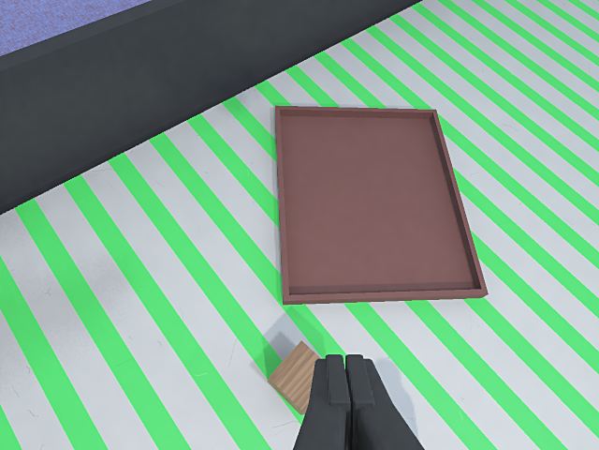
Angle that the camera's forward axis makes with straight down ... 27°
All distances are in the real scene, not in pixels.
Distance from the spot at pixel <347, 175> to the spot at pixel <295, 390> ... 287 millimetres
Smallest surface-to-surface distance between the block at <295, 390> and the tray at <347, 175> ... 49 millimetres
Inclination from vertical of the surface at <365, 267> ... 90°
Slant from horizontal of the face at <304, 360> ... 0°
